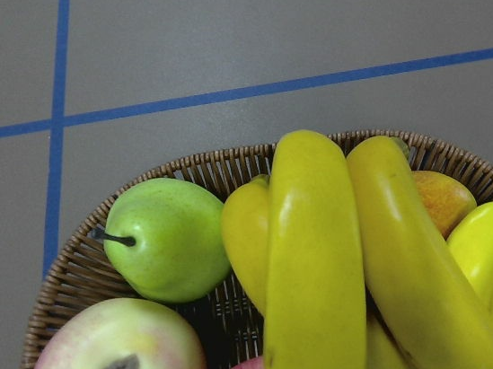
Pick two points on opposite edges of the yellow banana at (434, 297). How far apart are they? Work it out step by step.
Physical size ≈ 3.7 cm
Edge pixels: (388, 324), (466, 280)
Size in the image = sqrt((466 - 388)^2 + (324 - 280)^2) = 90 px
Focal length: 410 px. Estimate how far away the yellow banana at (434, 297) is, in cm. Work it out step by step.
Depth = focal length * physical size / size in the image = 410 * 3.7 / 90 = 16.9 cm
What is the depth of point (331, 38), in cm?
35.2
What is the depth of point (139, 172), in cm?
31.1
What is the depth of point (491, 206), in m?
0.217
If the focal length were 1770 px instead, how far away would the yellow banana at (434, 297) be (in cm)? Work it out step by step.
Depth = focal length * physical size / size in the image = 1770 * 3.7 / 90 = 72.8 cm
